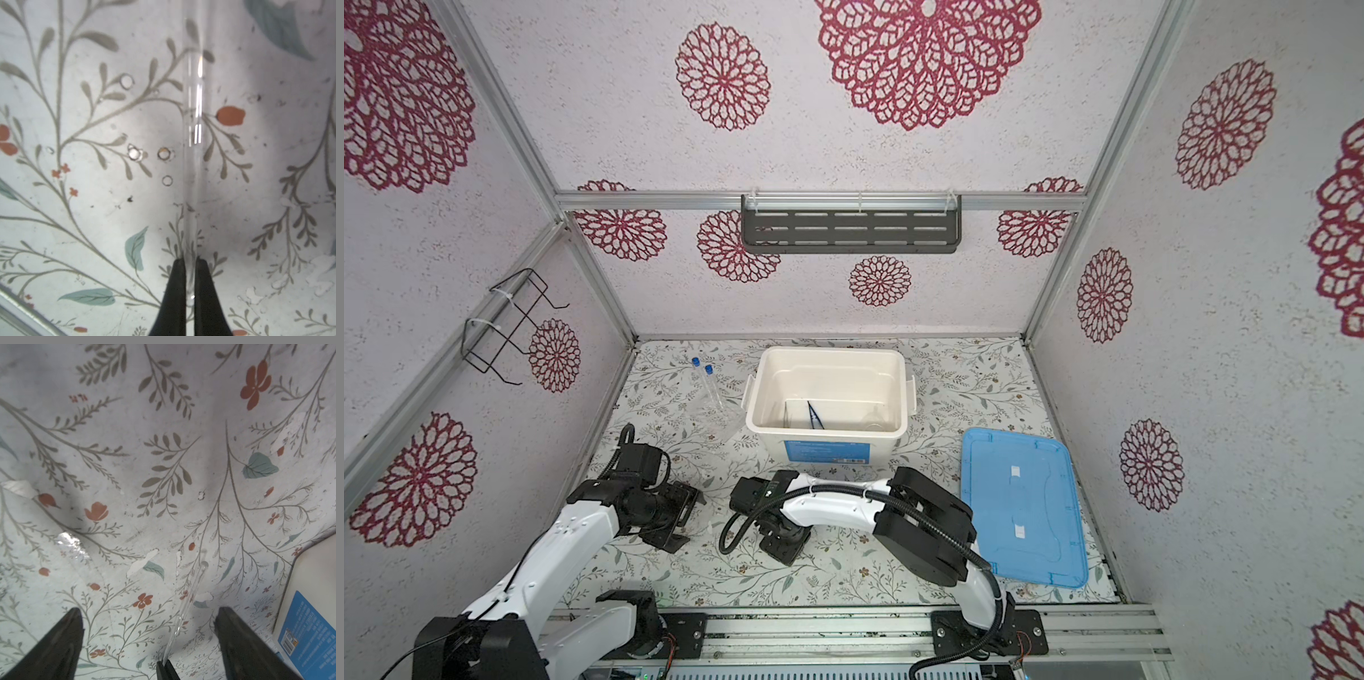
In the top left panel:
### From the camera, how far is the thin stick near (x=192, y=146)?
8cm.

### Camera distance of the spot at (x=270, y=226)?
9cm.

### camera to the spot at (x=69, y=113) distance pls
8cm.

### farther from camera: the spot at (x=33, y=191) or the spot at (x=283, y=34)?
The spot at (x=33, y=191).

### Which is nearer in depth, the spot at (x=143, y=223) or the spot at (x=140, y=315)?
The spot at (x=143, y=223).

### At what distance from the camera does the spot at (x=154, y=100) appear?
7cm.

